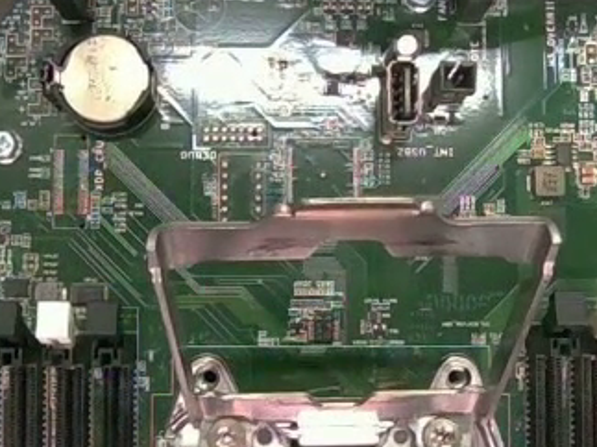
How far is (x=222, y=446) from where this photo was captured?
15.5 cm

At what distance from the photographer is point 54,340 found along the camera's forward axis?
0.147m

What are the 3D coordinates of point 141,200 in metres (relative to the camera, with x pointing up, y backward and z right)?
(0.005, -0.168, -0.036)

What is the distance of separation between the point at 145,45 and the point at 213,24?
0.017 meters

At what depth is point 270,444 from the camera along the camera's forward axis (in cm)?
15.5

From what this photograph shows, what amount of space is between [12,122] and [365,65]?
0.270 feet

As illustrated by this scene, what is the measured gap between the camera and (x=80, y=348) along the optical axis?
15.8 centimetres

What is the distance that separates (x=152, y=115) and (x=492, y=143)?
3.09 inches

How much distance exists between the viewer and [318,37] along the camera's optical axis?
174mm

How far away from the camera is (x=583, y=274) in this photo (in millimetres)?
167

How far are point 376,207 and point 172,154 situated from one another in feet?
0.158

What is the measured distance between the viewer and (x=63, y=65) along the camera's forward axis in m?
0.166

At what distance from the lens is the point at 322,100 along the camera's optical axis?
0.172 m

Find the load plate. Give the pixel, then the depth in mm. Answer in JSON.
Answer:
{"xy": [350, 231], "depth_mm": 167}

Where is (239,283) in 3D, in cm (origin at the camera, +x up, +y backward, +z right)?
(-1.4, -16.6, -1.3)
